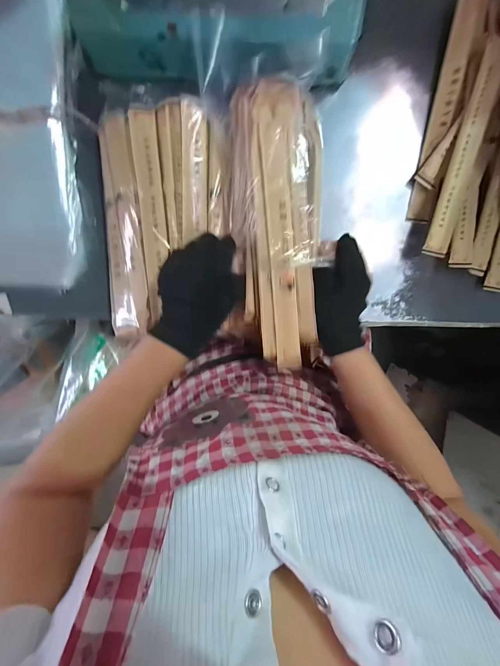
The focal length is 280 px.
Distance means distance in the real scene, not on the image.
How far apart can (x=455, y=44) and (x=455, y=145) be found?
0.389ft

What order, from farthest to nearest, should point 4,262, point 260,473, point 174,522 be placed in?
point 4,262 → point 260,473 → point 174,522

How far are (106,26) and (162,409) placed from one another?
0.429 metres

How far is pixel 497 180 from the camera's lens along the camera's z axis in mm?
376

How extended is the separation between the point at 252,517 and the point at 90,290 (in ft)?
1.372

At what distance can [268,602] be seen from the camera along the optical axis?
0.494 ft

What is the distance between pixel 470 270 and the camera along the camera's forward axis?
0.392 m

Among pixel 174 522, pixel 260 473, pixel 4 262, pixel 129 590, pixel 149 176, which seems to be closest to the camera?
pixel 129 590

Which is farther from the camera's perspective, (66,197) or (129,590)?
(66,197)

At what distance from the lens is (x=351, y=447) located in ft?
0.743

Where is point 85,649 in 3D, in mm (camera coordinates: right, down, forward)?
(-69, 133, 119)

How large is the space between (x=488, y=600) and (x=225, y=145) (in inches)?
17.35

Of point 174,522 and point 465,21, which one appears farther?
point 465,21

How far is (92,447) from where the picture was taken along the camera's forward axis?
0.290 metres

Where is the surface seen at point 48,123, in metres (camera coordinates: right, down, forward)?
(-0.236, -0.247, 0.331)

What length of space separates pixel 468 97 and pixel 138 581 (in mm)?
586

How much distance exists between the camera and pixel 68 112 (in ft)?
1.140

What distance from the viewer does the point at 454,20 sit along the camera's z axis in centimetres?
34.5

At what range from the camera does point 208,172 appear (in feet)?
1.130

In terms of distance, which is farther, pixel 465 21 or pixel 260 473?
pixel 465 21

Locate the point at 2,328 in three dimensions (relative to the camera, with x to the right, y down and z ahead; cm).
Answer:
(-46.7, -0.8, 53.2)

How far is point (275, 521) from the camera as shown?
0.171 metres

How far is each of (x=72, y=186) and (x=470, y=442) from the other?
948 millimetres
